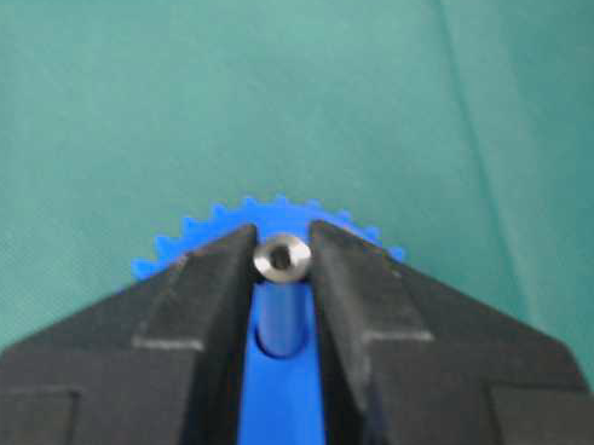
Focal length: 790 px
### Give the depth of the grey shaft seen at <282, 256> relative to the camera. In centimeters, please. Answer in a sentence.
Measured from the camera, the grey shaft seen at <282, 256> is 16.1 cm away.

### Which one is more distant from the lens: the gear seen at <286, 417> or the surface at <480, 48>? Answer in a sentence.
When the gear seen at <286, 417> and the surface at <480, 48> are compared by camera distance, the farther is the surface at <480, 48>.

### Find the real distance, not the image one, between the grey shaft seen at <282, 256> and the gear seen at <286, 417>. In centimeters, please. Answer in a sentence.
The 3D distance between the grey shaft seen at <282, 256> and the gear seen at <286, 417> comes to 3.8 cm.

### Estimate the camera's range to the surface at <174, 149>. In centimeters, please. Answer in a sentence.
The surface at <174, 149> has a depth from the camera of 24.9 cm.

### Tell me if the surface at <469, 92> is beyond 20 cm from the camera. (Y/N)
Y

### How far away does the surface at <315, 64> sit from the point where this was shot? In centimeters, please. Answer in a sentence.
The range from the camera to the surface at <315, 64> is 26.8 cm.

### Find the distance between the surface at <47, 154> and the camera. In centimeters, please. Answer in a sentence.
The surface at <47, 154> lies at roughly 24.5 cm from the camera.

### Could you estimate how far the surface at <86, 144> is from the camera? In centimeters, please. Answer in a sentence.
From the viewpoint of this photo, the surface at <86, 144> is 24.8 cm away.

